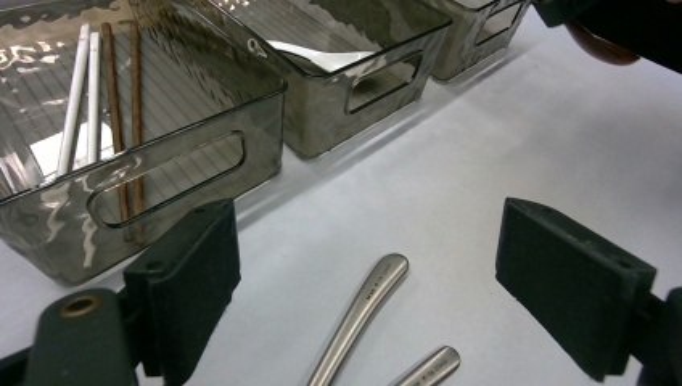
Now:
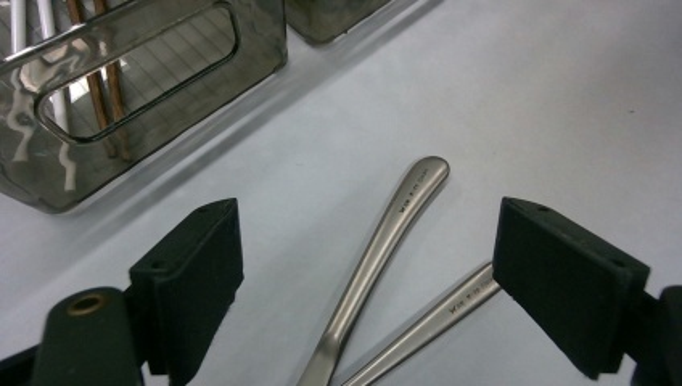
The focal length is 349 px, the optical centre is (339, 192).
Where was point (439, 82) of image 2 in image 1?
[403, 193]
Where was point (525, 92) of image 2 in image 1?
[471, 204]
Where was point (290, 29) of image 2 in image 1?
[286, 146]
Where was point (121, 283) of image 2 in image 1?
hidden
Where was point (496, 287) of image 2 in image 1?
[451, 367]
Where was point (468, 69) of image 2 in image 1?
[426, 184]
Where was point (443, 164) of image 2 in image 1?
[403, 261]
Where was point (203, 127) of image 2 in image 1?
hidden
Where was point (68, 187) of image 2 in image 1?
[86, 264]
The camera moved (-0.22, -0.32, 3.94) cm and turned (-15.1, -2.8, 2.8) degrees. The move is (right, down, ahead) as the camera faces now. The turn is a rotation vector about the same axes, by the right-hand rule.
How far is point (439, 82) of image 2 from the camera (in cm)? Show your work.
Match in image 1: (403, 193)
Lens distortion: small
Corrected for the turn = (403, 193) rotated by (15.1, 2.8, -2.8) degrees = (421, 95)
Shift in x = 421 - 439 = -18 px
Pixels from centre = 421 - 339 = 82 px
Depth = (focal length × move right - pixels from centre × move ahead) / shift = (349 × (-0.22) - 82 × 3.94) / (-18) = (-76.78 - 323.08) / (-18) = -399.86 / (-18) = 22.2 cm
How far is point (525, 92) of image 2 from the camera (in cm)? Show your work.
Match in image 1: (471, 204)
Lens distortion: small
Corrected for the turn = (471, 204) rotated by (15.1, 2.8, -2.8) degrees = (493, 103)
Shift in x = 493 - 525 = -32 px
Pixels from centre = 493 - 339 = 154 px
Depth = (focal length × move right - pixels from centre × move ahead) / shift = (349 × (-0.22) - 154 × 3.94) / (-32) = (-76.78 - 606.76) / (-32) = -683.54 / (-32) = 21.4 cm
